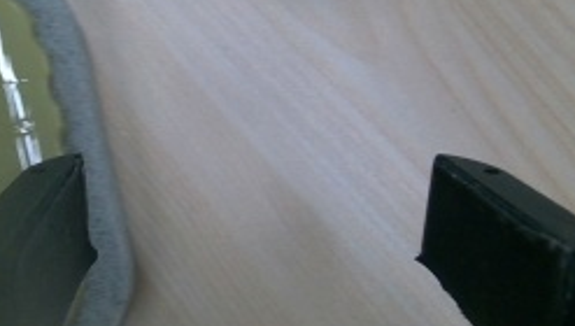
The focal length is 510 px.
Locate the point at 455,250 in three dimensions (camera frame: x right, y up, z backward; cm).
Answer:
(2.9, -1.5, -9.6)

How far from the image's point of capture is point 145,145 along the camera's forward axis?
16.5 centimetres

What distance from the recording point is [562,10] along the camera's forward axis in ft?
0.601

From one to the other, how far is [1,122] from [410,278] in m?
0.134

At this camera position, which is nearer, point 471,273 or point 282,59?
point 471,273

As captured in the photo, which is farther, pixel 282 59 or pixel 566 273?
pixel 282 59

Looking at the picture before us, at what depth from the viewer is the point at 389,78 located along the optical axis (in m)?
0.175

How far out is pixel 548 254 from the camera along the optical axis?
0.074 meters

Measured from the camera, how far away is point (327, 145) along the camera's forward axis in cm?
17.1

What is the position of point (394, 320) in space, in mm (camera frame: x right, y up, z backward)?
(33, -50, -169)

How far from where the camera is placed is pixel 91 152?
147mm

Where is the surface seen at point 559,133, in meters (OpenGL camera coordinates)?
(0.088, 0.010, -0.180)

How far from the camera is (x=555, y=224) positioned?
3.06 inches

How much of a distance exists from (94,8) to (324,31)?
0.261 ft

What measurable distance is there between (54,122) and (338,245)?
0.317 ft

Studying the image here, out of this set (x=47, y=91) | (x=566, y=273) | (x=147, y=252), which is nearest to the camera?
(x=566, y=273)

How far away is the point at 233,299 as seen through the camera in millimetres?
164

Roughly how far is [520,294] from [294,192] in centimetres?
9.5

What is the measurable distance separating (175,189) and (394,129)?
0.075 metres

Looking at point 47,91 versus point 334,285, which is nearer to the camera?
point 47,91

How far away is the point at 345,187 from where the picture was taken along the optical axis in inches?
6.73

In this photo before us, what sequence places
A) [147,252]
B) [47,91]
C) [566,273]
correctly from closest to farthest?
[566,273] → [47,91] → [147,252]

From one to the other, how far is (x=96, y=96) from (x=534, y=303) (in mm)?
137
